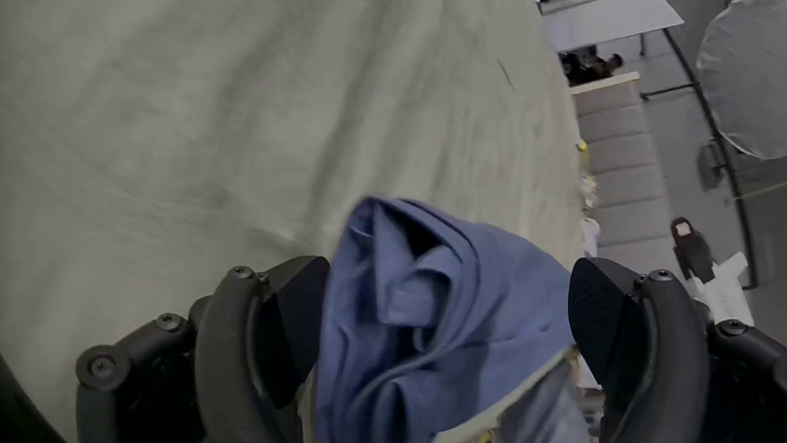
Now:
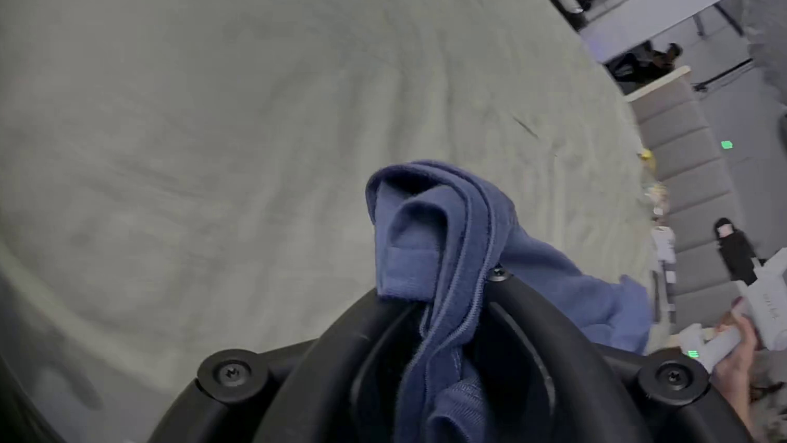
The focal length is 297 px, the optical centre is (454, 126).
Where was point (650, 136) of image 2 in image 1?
[585, 132]
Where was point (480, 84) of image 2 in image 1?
[472, 9]
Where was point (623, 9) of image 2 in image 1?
[578, 10]
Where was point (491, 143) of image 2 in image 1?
[478, 75]
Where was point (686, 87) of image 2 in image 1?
[632, 92]
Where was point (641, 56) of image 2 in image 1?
[584, 59]
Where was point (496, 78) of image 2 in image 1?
[485, 11]
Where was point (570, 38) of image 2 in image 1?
[537, 14]
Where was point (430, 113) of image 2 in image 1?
[425, 9]
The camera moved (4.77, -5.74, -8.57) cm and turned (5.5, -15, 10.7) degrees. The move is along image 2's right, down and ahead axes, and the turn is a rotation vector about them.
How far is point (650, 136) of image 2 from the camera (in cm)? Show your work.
Match in image 1: (585, 132)
Lens distortion: too large to triangulate
Estimated depth: about 118.6 cm
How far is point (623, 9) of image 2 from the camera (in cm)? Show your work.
Match in image 1: (578, 10)
Lens distortion: too large to triangulate
Estimated depth: about 302.4 cm
